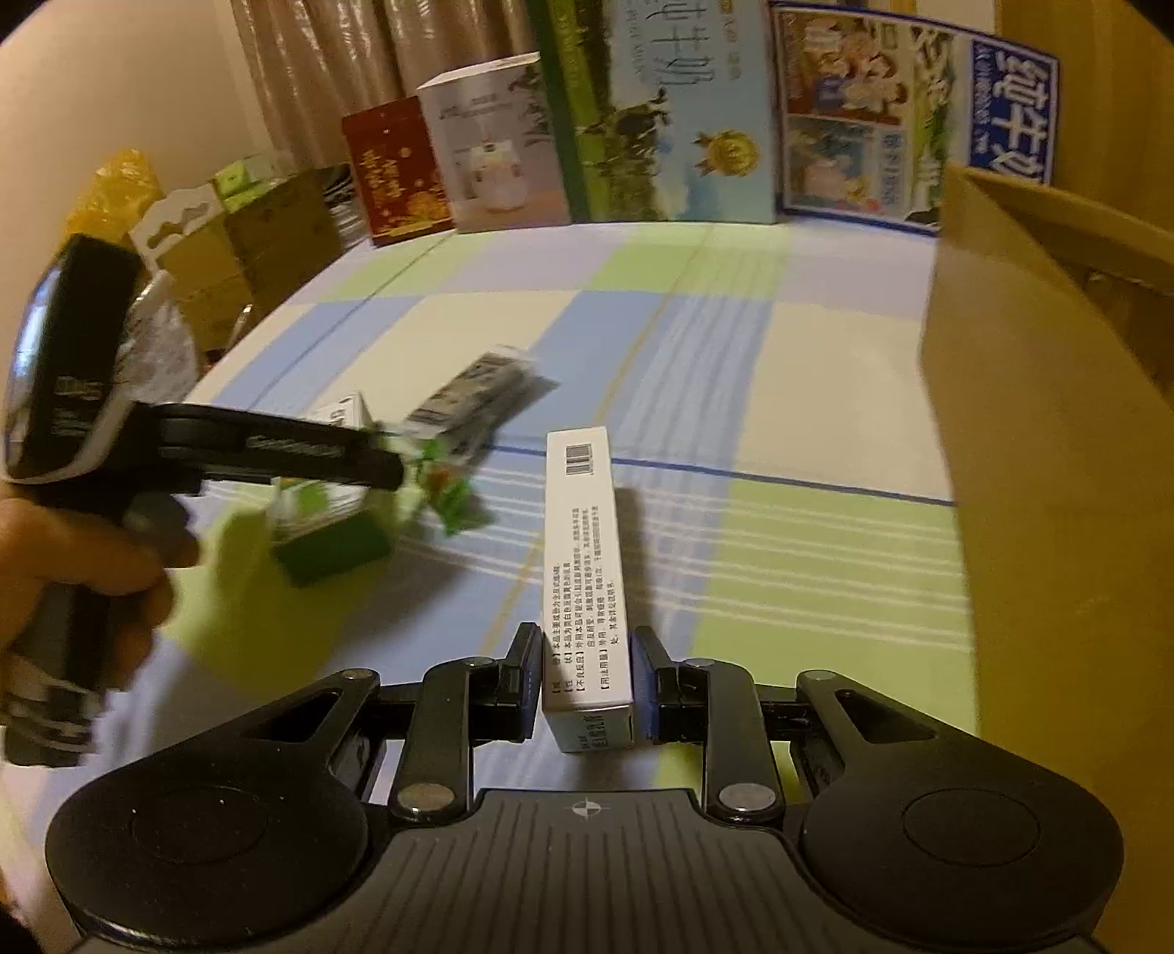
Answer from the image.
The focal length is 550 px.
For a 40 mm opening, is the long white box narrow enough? yep
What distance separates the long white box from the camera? From the viewpoint of this photo, the long white box is 153 mm away.
